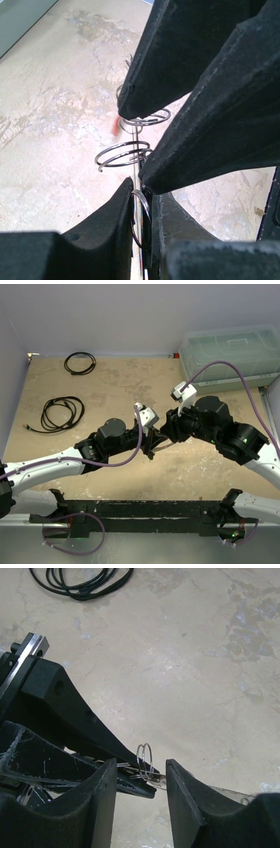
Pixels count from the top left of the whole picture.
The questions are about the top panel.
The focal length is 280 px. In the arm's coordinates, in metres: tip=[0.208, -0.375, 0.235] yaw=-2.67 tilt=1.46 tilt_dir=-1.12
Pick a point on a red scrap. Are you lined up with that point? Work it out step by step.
Red scrap: pixel (114, 125)
Spot straight below the gripper: (121, 260)
Offset right in the image ~ -0.025 m
Offset up in the image ~ 0.190 m
Image right, in the arm's axes = (cos(yaw), sin(yaw)) = (cos(-2.67), sin(-2.67)) = (-0.891, -0.454)
Image up, in the arm's axes = (-sin(yaw), cos(yaw)) = (0.454, -0.891)
Move = offset right * image right + offset up * image up = -0.025 * (-0.891, -0.454) + 0.190 * (0.454, -0.891) = (0.109, -0.158) m
Target = tip + move = (0.208, -0.375) + (0.109, -0.158) = (0.317, -0.533) m
Length of the move = sqrt(0.109**2 + (-0.158)**2) = 0.192 m
Lined up (within 0.02 m)? 0.192 >= 0.02, so no
